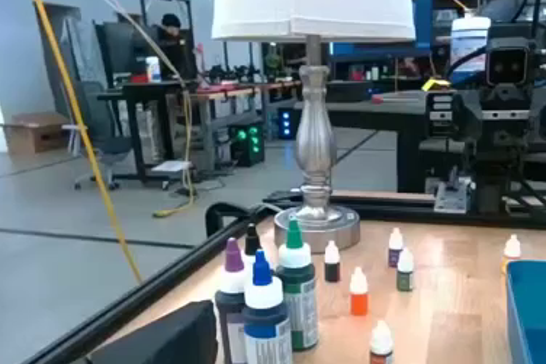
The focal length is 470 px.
<question>If you stood in front of the camera looking at it, would the small bottle near column 381, row 342 be on your left?
A: yes
B: no</question>
<answer>A: yes</answer>
<question>If this image were a map with north pointing up, which of the small bottle near column 381, row 342 or the lamp would lie further north?
A: the small bottle
B: the lamp</question>
<answer>B: the lamp</answer>
<question>Moving the small bottle near column 381, row 342 away from the photo's centre by pulling: which side is the puller on, right or left?
A: left
B: right</question>
<answer>B: right</answer>
<question>Were the photo printed and hung upside down on a wall, which of the lamp or the small bottle near column 381, row 342 would be seen nearer the ceiling?
A: the small bottle
B: the lamp</question>
<answer>A: the small bottle</answer>
